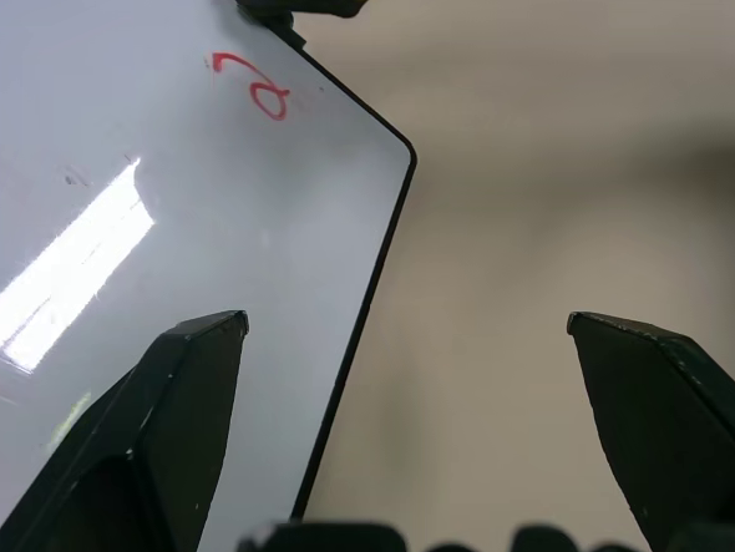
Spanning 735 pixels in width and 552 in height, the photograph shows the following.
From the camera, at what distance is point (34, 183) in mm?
161

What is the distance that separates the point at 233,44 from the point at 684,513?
0.25 metres

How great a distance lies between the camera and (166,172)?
0.629 feet

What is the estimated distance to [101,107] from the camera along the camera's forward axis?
0.19 metres

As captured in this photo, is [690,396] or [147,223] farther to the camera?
[147,223]

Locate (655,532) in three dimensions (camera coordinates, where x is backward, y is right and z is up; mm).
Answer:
(-73, 44, -39)

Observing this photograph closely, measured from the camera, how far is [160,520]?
0.06 m

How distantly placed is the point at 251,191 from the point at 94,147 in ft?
0.20

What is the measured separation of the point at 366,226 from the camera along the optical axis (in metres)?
0.25

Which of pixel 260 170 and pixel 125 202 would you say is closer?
pixel 125 202

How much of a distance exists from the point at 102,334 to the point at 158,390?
10.7cm

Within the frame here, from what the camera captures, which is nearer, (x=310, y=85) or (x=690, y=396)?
(x=690, y=396)

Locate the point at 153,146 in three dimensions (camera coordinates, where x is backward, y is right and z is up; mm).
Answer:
(-193, -83, 51)

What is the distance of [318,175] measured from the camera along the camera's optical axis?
24.0 cm

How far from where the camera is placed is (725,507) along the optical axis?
0.06 metres

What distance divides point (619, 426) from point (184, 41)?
0.749 ft

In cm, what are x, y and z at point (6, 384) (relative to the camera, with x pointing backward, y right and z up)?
(-13.6, -10.1, -3.0)

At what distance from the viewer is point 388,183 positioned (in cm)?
26.8

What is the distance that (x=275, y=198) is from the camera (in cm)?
21.9

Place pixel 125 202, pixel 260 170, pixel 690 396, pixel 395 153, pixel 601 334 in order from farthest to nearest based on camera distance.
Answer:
pixel 395 153 > pixel 260 170 > pixel 125 202 > pixel 601 334 > pixel 690 396

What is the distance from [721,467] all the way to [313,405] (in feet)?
0.48

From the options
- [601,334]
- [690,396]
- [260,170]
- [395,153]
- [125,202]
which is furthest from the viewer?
[395,153]

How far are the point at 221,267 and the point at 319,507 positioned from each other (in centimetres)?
9.8
